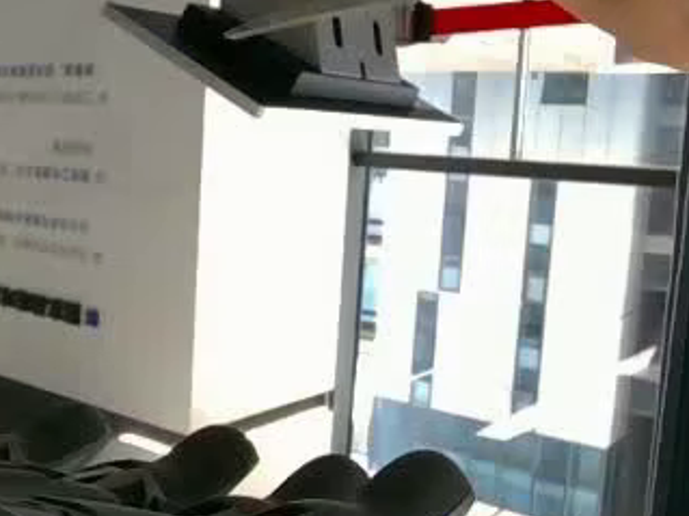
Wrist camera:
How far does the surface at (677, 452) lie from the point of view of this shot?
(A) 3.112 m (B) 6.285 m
A
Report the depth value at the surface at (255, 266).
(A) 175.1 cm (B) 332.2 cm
B
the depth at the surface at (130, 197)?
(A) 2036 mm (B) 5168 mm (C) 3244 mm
C
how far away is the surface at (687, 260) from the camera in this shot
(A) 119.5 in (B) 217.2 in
A
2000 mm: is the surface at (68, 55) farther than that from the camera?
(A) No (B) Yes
B
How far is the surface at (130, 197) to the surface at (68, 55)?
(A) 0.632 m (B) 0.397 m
A
